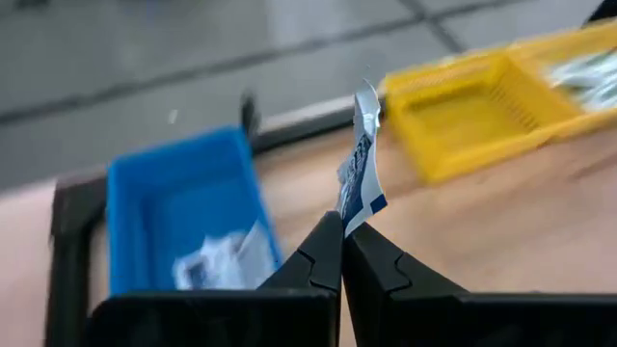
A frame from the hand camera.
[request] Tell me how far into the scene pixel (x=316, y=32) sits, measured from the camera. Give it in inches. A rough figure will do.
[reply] 76 in
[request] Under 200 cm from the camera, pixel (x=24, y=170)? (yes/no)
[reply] yes
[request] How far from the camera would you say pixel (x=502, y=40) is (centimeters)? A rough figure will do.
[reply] 181 cm
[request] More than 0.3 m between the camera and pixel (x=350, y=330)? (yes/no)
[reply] no
